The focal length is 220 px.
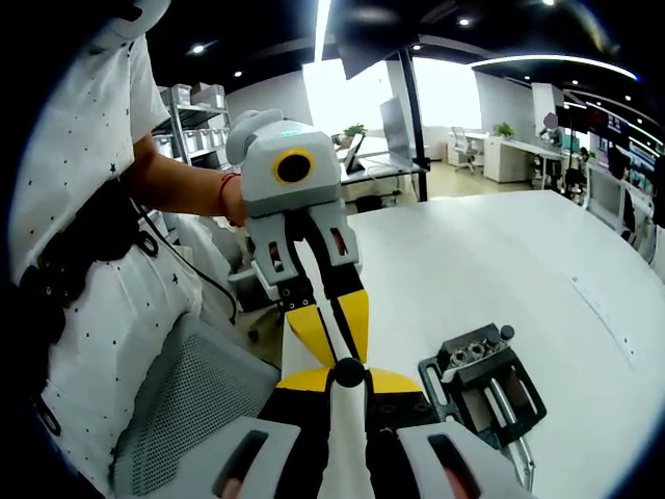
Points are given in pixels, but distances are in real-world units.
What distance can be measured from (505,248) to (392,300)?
31.2cm

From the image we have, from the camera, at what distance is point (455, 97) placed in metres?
3.193

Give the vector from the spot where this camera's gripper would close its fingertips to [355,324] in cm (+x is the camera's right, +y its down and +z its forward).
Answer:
(0.5, -2.1, 1.7)

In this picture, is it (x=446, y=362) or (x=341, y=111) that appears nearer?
(x=446, y=362)

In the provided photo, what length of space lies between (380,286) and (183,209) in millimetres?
356

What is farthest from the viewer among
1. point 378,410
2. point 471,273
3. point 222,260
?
point 222,260

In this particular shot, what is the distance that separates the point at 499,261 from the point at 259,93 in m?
4.853

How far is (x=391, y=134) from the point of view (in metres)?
0.749

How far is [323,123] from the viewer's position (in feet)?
12.091

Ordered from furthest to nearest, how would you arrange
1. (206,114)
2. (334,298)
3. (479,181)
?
(479,181)
(206,114)
(334,298)

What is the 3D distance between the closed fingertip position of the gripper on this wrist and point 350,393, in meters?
0.155

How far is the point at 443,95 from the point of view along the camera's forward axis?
3214mm

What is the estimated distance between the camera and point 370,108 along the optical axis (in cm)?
349.6

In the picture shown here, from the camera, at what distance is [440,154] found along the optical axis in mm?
4002

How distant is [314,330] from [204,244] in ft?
2.839

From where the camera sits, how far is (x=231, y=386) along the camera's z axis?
214mm

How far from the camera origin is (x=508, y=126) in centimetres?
245.4

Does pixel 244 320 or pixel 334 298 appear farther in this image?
pixel 244 320

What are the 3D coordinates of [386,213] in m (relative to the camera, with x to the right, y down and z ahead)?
(0.132, -0.151, 0.643)

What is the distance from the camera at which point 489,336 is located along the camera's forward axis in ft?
0.649

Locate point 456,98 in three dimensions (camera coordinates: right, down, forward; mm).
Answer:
(2417, -3498, 3202)

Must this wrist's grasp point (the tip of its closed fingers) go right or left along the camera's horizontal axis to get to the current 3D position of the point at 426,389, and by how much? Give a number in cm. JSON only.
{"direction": "right", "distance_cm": 9.9}

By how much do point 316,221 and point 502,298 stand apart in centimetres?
33.6

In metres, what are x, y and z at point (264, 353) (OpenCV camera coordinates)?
(-0.458, 0.531, 1.171)

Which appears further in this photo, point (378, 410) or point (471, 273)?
point (471, 273)

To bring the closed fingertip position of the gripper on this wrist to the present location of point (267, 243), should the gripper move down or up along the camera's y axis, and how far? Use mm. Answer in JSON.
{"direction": "up", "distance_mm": 77}

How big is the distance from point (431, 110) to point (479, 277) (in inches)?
185.35
